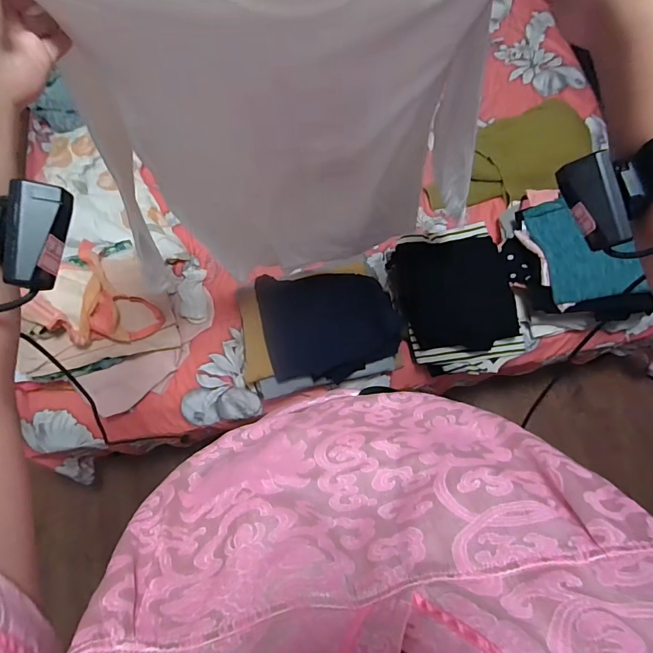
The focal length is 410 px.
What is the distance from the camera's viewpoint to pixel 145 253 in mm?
671

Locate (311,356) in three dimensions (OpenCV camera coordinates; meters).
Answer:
(-0.036, 0.071, 0.946)

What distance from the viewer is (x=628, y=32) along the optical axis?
0.275 meters

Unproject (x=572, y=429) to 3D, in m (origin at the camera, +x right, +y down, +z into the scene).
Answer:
(0.797, 0.336, 1.316)

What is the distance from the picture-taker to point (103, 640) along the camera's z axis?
0.189 m

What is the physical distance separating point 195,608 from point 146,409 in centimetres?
85.3

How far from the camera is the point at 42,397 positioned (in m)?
0.982

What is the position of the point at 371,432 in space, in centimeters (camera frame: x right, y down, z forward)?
(3.9, 9.2, 35.3)

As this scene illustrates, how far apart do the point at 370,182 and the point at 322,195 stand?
8.0 centimetres

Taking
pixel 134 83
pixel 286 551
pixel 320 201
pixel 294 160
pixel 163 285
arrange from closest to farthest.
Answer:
pixel 286 551, pixel 134 83, pixel 294 160, pixel 320 201, pixel 163 285

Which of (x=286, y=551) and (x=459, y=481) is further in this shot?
(x=459, y=481)

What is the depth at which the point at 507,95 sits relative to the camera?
1151mm

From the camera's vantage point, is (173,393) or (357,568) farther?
(173,393)

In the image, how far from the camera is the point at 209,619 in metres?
0.213

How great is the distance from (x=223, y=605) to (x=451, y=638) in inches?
4.63

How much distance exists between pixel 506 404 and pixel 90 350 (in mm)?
1220

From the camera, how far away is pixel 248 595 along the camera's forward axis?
0.220 metres

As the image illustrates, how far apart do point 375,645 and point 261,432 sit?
0.739 ft

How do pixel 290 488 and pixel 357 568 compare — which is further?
pixel 290 488

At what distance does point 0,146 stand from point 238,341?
0.758 meters

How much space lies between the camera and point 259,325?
0.952m

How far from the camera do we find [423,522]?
256mm

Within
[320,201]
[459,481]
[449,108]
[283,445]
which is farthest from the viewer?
[320,201]
